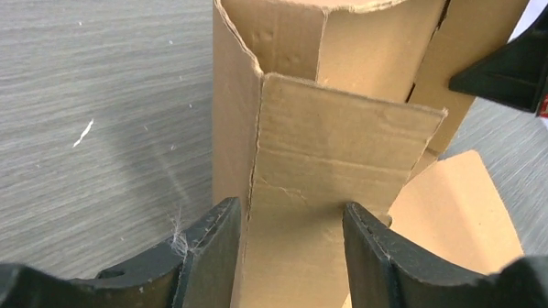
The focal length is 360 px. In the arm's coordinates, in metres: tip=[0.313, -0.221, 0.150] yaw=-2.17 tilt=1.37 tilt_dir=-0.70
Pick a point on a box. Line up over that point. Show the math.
Box: at (334, 145)
Going straight down, the gripper lands at: (288, 203)
Error right in the image ~ 0.000 m
Error up in the image ~ 0.011 m
Image right, in the arm's axes = (cos(yaw), sin(yaw)) = (cos(-2.17), sin(-2.17)) = (-0.564, -0.826)
Image up, in the arm's axes = (-sin(yaw), cos(yaw)) = (0.826, -0.564)
Move = error right * image right + error up * image up = 0.000 * (-0.564, -0.826) + 0.011 * (0.826, -0.564) = (0.009, -0.006) m
Target = tip + move = (0.313, -0.221) + (0.009, -0.006) = (0.322, -0.227) m
Length of the move = sqrt(0.009**2 + (-0.006)**2) = 0.011 m
Lined up before the move (within 0.02 m)? 0.011 < 0.02, so yes
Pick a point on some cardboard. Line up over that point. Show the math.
Cardboard: at (449, 211)
Going straight down, the gripper lands at: (288, 203)
Error right in the image ~ 0.254 m
Error up in the image ~ 0.074 m (as if seen from straight overhead; perspective puts the point's pixel below the landing spot)
Image right, in the arm's axes = (cos(yaw), sin(yaw)) = (cos(-2.17), sin(-2.17)) = (-0.564, -0.826)
Image up, in the arm's axes = (-sin(yaw), cos(yaw)) = (0.826, -0.564)
Move = error right * image right + error up * image up = 0.254 * (-0.564, -0.826) + 0.074 * (0.826, -0.564) = (-0.082, -0.252) m
Target = tip + move = (0.313, -0.221) + (-0.082, -0.252) = (0.231, -0.473) m
Length of the move = sqrt((-0.082)**2 + (-0.252)**2) = 0.265 m
Lined up before the move (within 0.02 m)? 0.265 >= 0.02, so no
